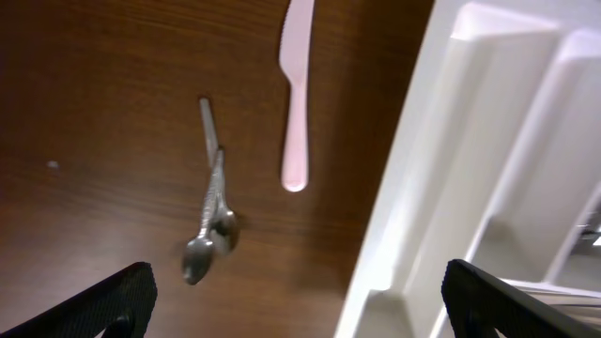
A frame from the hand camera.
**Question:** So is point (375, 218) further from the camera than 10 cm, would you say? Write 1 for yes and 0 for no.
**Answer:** 1

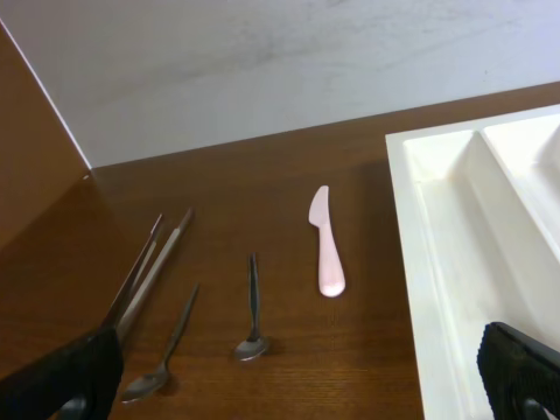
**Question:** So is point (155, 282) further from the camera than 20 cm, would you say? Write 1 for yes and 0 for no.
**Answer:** 1

